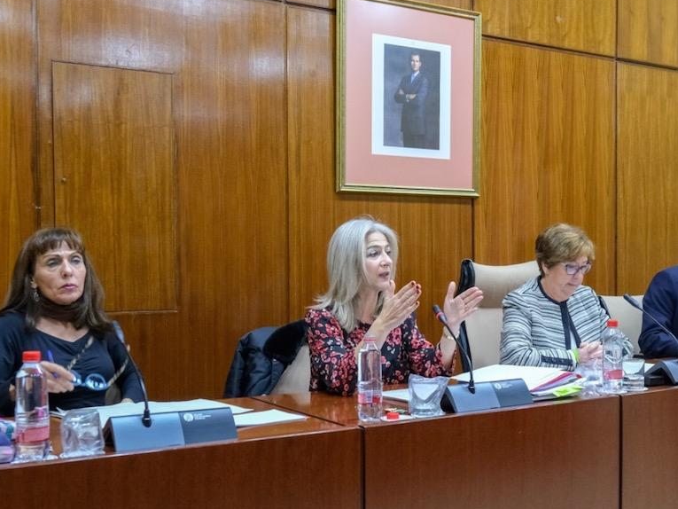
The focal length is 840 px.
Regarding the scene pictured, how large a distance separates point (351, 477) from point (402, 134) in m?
2.31

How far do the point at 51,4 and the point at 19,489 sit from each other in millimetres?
2133

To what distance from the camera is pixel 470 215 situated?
12.9 ft

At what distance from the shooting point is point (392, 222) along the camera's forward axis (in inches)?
146

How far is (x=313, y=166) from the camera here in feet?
11.5

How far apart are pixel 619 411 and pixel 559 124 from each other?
2467 millimetres

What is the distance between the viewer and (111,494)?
54.3 inches

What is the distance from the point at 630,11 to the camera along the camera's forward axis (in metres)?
4.43

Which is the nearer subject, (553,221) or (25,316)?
(25,316)

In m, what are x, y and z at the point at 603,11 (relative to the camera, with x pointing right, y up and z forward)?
(1.38, 1.26, 4.33)

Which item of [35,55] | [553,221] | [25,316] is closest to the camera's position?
[25,316]

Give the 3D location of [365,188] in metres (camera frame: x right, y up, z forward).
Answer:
(0.11, 0.28, 3.59)

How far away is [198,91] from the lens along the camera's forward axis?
3.24 meters

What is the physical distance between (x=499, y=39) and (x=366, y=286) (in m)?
2.02

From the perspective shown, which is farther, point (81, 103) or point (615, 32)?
point (615, 32)

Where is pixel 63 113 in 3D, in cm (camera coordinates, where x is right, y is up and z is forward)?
(-96, 49, 298)

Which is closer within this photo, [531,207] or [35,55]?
[35,55]

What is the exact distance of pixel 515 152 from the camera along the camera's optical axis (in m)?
4.05

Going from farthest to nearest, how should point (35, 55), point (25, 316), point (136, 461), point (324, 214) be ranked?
1. point (324, 214)
2. point (35, 55)
3. point (25, 316)
4. point (136, 461)

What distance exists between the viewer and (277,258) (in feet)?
11.2

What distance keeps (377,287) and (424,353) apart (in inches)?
10.0

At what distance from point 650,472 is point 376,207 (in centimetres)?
188

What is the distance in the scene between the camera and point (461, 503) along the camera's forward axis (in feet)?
5.64
